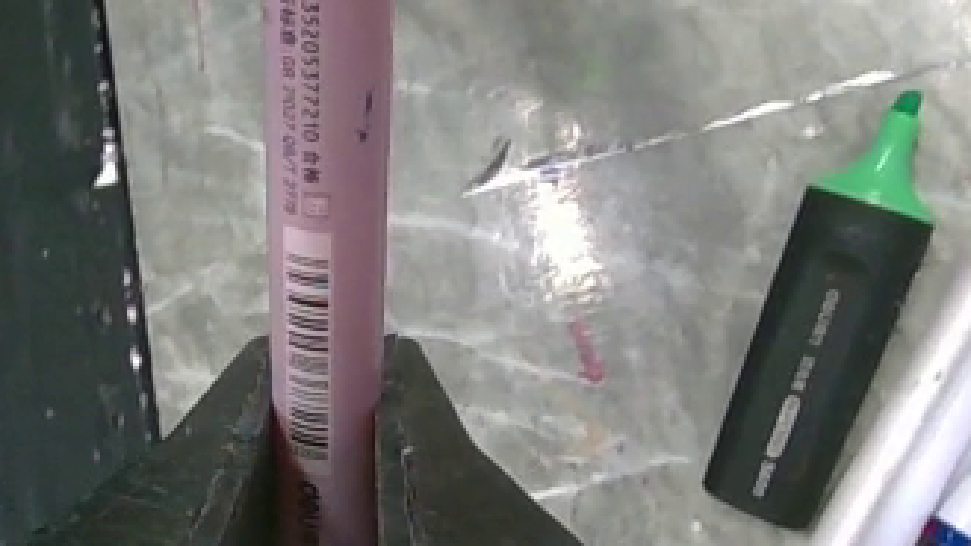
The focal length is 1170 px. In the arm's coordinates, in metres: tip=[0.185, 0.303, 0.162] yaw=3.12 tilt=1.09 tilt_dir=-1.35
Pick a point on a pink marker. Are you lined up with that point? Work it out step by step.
Pink marker: pixel (314, 110)
Going straight down, the gripper lands at: (622, 384)
Gap right in the image ≈ 0.025 m (as if seen from straight overhead; perspective puts the point's pixel left of the landing spot)
Gap up in the image ≈ 0.019 m
Image right, in the arm's axes = (cos(yaw), sin(yaw)) = (cos(3.12), sin(3.12)) = (-1.000, 0.022)
Image up, in the arm's axes = (-sin(yaw), cos(yaw)) = (-0.022, -1.000)
Move = gap right * image right + gap up * image up = 0.025 * (-1.000, 0.022) + 0.019 * (-0.022, -1.000) = (-0.025, -0.018) m
New position = tip + move = (0.185, 0.303) + (-0.025, -0.018) = (0.160, 0.285) m
Length of the move = sqrt((-0.025)^2 + (-0.018)^2) = 0.031 m
Lined up (within 0.02 m)? 0.031 >= 0.02, so no
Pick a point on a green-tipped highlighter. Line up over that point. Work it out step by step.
Green-tipped highlighter: pixel (819, 332)
Going straight down, the gripper lands at: (622, 384)
Gap right in the image ≈ 0.047 m
Gap up in the image ≈ 0.010 m
Image right, in the arm's axes = (cos(yaw), sin(yaw)) = (cos(3.12), sin(3.12)) = (-1.000, 0.022)
Image up, in the arm's axes = (-sin(yaw), cos(yaw)) = (-0.022, -1.000)
Move = gap right * image right + gap up * image up = 0.047 * (-1.000, 0.022) + 0.010 * (-0.022, -1.000) = (-0.047, -0.009) m
New position = tip + move = (0.185, 0.303) + (-0.047, -0.009) = (0.138, 0.294) m
Length of the move = sqrt((-0.047)^2 + (-0.009)^2) = 0.048 m
Lined up before the move (within 0.02 m)? 0.048 >= 0.02, so no
